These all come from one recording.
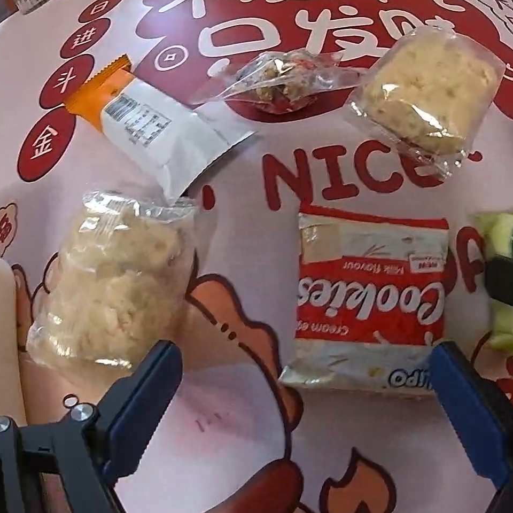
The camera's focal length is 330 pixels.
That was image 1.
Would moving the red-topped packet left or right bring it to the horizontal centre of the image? Left
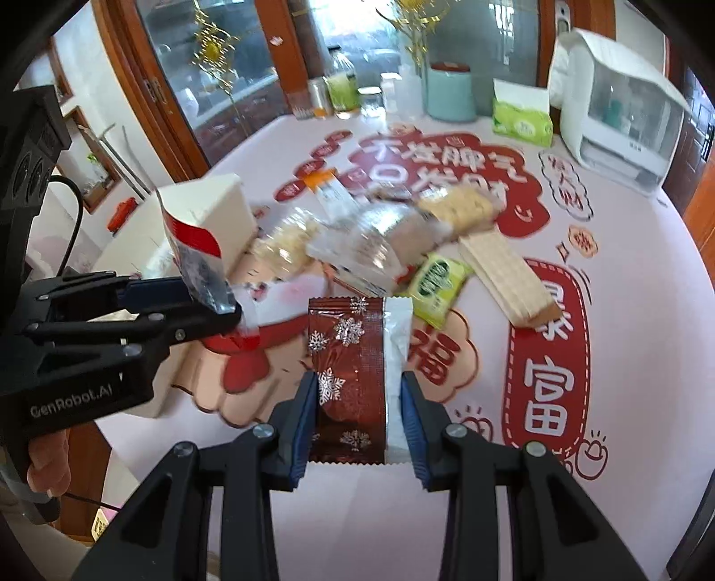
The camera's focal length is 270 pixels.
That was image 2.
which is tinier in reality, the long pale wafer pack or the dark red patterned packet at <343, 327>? The dark red patterned packet
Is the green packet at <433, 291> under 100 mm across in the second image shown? Yes
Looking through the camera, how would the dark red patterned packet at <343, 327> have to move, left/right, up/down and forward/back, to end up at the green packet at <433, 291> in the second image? Right 74 mm, up 24 mm, forward 115 mm
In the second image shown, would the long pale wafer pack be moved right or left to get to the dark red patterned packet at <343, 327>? Left
